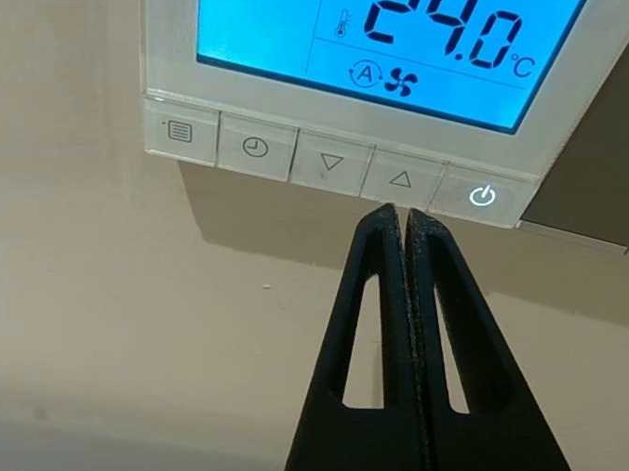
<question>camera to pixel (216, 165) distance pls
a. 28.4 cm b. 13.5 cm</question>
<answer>b.</answer>
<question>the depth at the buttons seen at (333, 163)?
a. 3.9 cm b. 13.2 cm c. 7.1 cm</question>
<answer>b.</answer>
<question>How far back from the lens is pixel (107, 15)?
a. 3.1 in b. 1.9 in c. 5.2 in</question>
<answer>c.</answer>
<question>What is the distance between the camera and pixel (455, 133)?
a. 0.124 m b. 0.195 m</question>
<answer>a.</answer>
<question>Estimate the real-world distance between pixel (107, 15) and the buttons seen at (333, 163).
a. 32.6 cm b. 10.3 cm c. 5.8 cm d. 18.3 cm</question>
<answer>c.</answer>
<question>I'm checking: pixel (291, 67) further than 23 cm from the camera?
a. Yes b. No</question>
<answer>b.</answer>
